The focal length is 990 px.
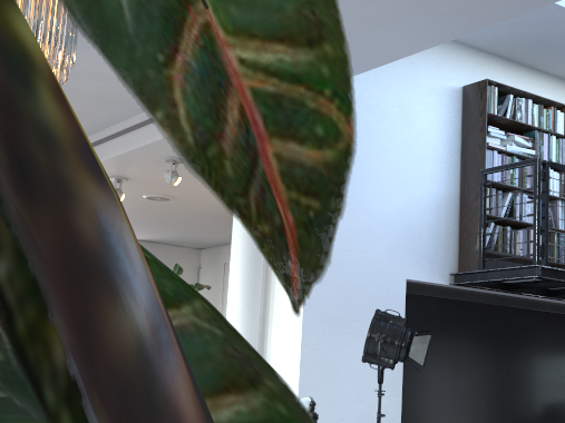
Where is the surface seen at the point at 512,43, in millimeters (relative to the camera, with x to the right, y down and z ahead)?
(1965, -1438, 8331)

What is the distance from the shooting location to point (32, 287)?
287mm

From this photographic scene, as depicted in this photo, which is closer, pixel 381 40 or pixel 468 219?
pixel 381 40

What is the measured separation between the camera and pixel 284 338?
287 inches

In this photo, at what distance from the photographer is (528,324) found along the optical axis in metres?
8.64

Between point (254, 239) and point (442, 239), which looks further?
point (442, 239)

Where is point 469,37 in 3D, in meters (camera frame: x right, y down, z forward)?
(1.58, -1.48, 8.26)

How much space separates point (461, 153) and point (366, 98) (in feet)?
3.49

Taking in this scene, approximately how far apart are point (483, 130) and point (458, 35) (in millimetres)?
1853

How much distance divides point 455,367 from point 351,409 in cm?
122

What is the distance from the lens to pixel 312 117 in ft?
2.87

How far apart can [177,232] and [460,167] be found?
18.7 feet

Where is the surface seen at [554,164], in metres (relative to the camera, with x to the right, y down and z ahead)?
(2.11, -0.37, 7.51)

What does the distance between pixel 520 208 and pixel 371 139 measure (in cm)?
150

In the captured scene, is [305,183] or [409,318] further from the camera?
[409,318]

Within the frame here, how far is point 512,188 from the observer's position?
26.9ft

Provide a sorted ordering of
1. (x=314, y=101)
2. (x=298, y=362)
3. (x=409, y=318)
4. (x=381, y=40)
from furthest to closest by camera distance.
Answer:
(x=409, y=318)
(x=298, y=362)
(x=381, y=40)
(x=314, y=101)

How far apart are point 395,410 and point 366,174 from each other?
1.83 meters

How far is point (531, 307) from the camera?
341 inches

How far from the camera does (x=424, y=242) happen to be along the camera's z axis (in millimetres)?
7898

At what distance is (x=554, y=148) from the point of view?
8.54 metres

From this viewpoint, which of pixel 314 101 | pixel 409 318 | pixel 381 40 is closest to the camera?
pixel 314 101

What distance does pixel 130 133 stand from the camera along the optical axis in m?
8.82
